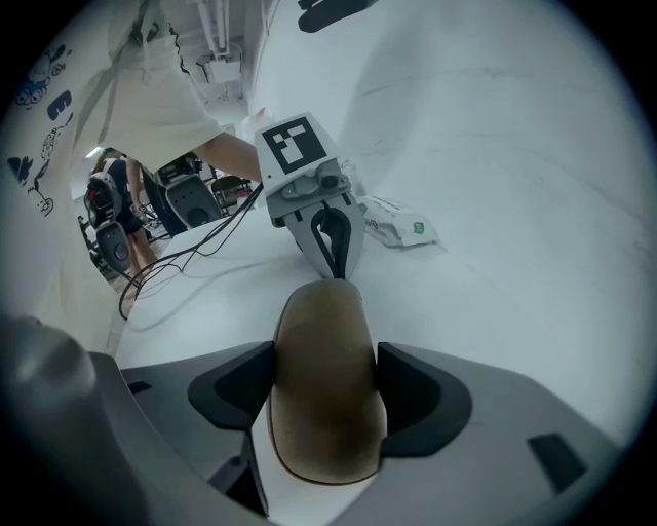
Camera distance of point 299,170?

13 centimetres

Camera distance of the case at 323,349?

10 centimetres

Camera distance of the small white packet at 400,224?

24 centimetres

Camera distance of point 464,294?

18 centimetres

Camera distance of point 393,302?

18 centimetres

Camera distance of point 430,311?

17 centimetres

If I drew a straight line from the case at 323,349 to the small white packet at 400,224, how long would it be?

22 centimetres

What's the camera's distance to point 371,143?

33 centimetres

